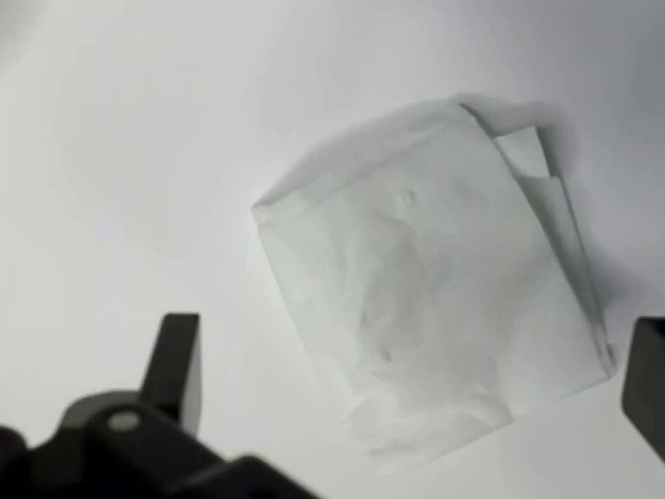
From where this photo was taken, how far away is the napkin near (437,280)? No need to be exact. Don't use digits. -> twenty-seven centimetres
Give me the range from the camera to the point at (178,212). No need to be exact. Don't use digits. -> thirty centimetres
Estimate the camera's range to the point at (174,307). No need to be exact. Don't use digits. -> thirty-one centimetres
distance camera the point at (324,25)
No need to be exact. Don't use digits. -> twenty-seven centimetres
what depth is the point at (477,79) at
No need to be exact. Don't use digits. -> twenty-eight centimetres
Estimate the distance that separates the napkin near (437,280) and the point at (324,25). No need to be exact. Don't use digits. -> ten centimetres
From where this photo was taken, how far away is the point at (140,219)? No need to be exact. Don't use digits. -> thirty centimetres
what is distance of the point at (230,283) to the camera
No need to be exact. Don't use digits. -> thirty-one centimetres
